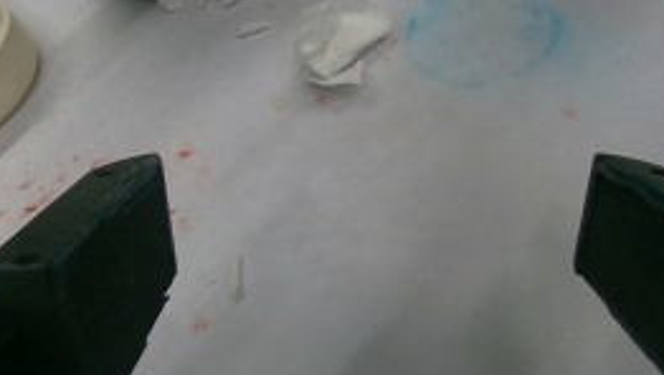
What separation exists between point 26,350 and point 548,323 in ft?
0.325

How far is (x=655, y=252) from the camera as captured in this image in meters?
0.080

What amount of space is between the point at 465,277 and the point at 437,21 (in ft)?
0.287

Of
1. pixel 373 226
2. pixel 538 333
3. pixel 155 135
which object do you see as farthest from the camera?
pixel 155 135

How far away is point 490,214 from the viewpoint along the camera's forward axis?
13.5cm

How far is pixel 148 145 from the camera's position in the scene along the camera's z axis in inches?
7.17

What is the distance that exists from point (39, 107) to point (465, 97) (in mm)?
156

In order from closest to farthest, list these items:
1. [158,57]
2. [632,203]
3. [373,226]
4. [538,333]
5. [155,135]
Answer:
1. [632,203]
2. [538,333]
3. [373,226]
4. [155,135]
5. [158,57]

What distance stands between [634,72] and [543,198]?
0.046 meters

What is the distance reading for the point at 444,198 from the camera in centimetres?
14.1

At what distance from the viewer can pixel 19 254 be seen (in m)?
0.071

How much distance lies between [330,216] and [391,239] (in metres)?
0.019

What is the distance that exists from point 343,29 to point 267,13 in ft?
0.111

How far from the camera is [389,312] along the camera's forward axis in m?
0.129

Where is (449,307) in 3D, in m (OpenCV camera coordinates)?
(0.027, 0.028, 0.125)

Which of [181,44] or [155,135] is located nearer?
[155,135]

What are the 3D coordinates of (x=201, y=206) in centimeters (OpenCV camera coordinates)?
(-3.8, 0.6, 16.2)

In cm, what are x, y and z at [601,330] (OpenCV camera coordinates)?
(5.7, 3.0, 11.3)

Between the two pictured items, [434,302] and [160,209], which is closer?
[160,209]

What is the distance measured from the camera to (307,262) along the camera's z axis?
0.467 feet

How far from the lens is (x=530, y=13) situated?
16.6 cm

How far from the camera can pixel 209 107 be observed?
184 millimetres

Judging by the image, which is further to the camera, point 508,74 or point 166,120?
point 166,120
